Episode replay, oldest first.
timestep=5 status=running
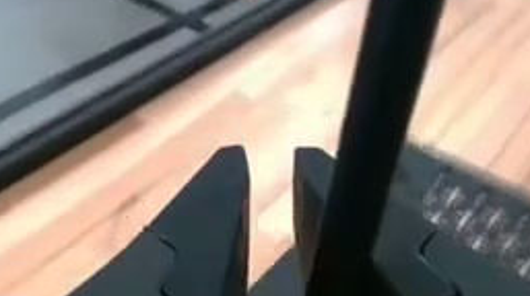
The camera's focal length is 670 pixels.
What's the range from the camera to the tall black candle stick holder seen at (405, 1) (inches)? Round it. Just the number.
2
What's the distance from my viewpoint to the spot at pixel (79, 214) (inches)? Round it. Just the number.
16
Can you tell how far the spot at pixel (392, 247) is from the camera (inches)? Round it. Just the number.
3
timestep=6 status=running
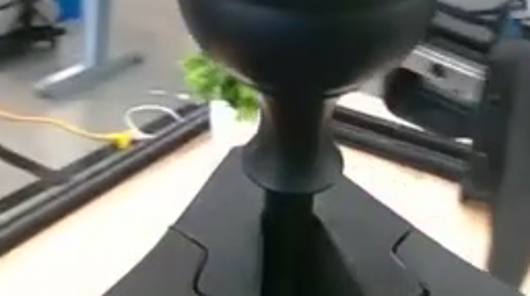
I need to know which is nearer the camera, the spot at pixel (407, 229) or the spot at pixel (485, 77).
spot at pixel (407, 229)
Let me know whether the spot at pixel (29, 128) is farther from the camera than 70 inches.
yes
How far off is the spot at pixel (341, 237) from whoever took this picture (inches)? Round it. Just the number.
3
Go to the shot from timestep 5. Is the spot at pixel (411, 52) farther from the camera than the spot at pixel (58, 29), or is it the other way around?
spot at pixel (58, 29)
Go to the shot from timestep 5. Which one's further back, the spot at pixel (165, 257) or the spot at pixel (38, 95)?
spot at pixel (38, 95)
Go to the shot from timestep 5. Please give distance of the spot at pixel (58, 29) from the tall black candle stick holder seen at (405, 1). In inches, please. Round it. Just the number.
89
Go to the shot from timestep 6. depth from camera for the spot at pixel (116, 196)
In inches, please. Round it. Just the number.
26
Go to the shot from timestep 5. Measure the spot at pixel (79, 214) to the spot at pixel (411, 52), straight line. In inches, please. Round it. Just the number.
15
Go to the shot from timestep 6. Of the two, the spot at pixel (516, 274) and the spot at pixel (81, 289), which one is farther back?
spot at pixel (81, 289)
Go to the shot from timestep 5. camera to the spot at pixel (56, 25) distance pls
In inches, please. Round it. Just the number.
86
